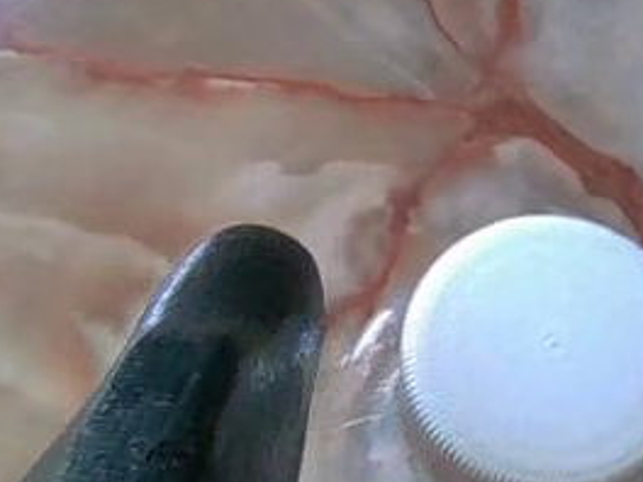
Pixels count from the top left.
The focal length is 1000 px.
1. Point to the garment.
Not in frame
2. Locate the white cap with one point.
column 549, row 356
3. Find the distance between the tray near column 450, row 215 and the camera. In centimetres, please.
Can't see any tray
